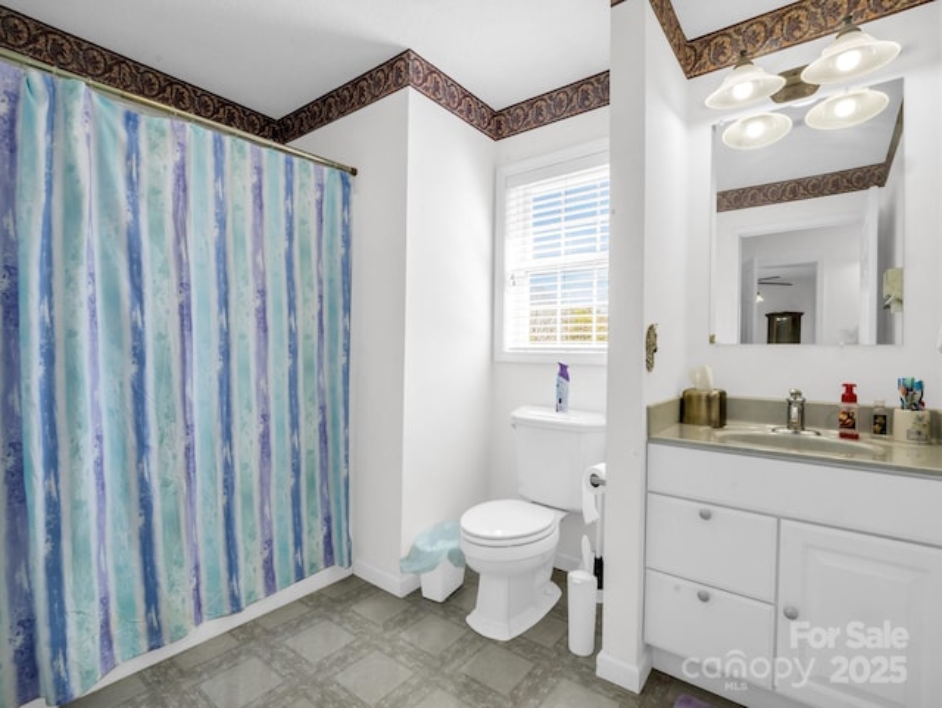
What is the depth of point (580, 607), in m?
1.733
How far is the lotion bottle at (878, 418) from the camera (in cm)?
156.7
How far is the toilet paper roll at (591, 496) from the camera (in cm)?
194.7
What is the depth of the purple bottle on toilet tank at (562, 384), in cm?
224.6
